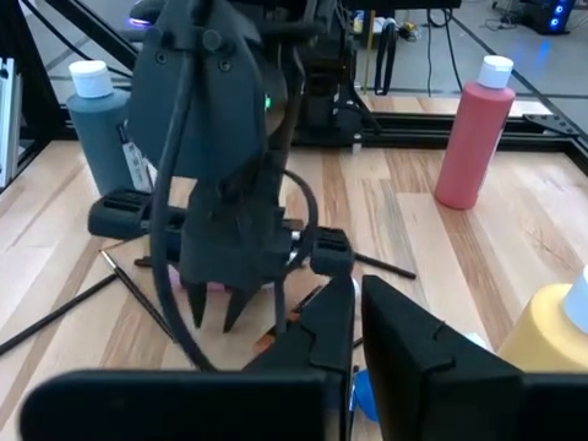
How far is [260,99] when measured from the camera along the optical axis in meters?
0.170

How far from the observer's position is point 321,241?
0.952ft

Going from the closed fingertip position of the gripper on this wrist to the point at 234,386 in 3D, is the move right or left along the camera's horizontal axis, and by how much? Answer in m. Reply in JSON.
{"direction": "left", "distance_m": 0.023}

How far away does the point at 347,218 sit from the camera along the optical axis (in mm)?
438

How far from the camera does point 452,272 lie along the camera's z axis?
0.378 meters

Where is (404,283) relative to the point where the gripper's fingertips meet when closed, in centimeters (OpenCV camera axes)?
(8.7, 4.0, 25.9)

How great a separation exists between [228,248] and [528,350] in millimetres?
158

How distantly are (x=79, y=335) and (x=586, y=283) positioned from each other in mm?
343

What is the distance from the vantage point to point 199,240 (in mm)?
215

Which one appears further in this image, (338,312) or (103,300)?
(103,300)

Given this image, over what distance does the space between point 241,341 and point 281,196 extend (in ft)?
0.637

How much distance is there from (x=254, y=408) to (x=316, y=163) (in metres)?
0.495

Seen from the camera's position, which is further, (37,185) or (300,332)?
(37,185)

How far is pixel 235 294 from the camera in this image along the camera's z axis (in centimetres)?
29.9

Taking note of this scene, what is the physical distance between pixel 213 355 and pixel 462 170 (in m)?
0.313

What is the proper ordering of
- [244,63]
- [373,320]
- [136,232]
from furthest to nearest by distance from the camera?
[136,232], [244,63], [373,320]

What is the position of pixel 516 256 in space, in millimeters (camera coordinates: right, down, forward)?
(229, 37, 394)

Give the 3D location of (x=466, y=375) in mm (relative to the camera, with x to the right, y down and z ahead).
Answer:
(25, 22, 55)

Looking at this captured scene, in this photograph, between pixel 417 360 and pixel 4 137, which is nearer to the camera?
pixel 417 360

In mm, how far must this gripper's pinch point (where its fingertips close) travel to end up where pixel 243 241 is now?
119

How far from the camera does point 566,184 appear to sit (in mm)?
494

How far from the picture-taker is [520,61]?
335.9 cm

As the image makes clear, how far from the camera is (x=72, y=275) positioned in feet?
1.226

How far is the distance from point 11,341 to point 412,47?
3873 mm

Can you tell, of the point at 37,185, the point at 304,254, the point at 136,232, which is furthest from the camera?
the point at 37,185

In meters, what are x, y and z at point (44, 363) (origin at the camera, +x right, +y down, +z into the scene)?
(-0.185, 0.107, 0.307)

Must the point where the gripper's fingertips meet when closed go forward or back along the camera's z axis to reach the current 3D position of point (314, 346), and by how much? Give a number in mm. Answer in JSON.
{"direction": "back", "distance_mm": 42}
